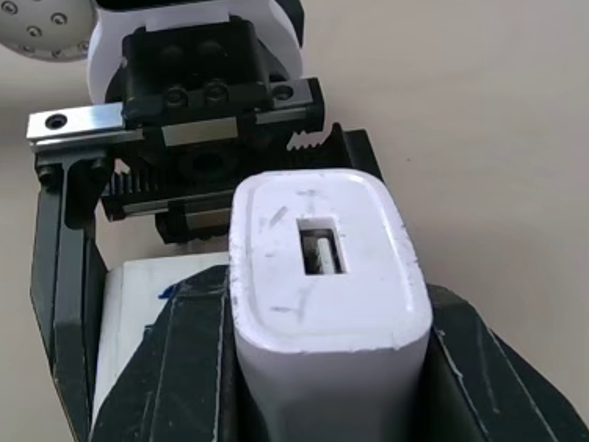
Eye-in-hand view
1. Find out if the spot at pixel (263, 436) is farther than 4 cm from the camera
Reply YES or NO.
YES
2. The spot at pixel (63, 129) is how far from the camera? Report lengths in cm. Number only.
15.6
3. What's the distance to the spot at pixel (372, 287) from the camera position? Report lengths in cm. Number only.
7.4
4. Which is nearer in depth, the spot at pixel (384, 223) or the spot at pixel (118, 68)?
spot at pixel (384, 223)
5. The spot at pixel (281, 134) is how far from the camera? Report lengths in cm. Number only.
16.6
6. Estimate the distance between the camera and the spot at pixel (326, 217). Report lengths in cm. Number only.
8.5
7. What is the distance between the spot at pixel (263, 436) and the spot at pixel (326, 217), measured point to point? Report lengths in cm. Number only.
3.0
